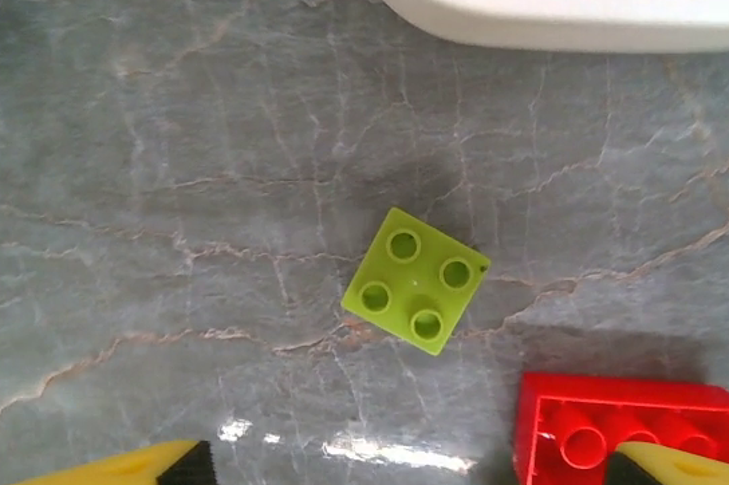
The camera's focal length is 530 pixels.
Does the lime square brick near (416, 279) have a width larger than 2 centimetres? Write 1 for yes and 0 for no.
1
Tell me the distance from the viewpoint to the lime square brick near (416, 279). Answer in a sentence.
Along the camera's viewing axis, the lime square brick near (416, 279) is 14.5 centimetres out.
